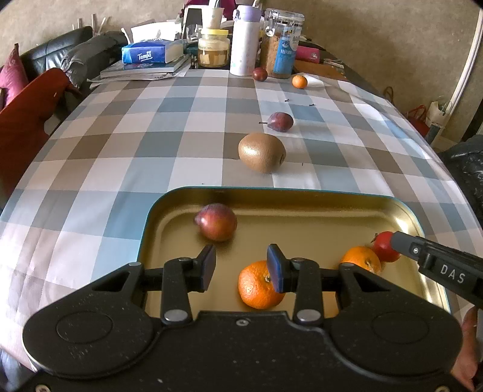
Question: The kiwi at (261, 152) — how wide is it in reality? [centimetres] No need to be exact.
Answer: 6 centimetres

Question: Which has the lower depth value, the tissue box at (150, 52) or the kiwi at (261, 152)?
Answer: the kiwi

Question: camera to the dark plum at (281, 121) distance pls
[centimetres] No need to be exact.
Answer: 34 centimetres

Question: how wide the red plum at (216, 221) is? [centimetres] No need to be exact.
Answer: 4 centimetres

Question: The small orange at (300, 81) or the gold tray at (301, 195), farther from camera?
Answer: the small orange

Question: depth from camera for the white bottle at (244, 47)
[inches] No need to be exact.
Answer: 18 inches

